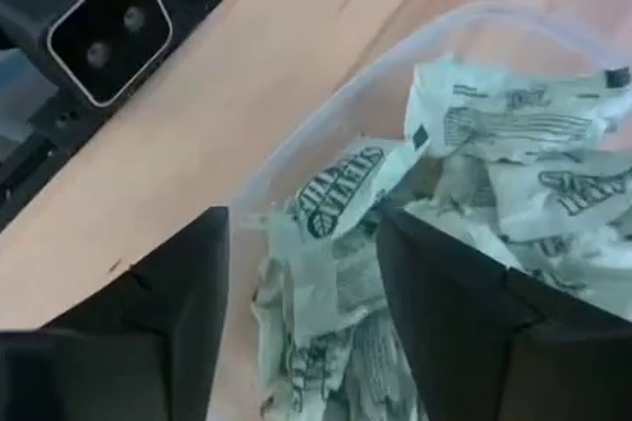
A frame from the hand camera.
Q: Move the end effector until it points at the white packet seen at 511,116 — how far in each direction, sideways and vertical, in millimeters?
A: 59 to the right, then 16 up
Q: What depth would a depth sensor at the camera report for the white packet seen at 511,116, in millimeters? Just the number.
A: 140
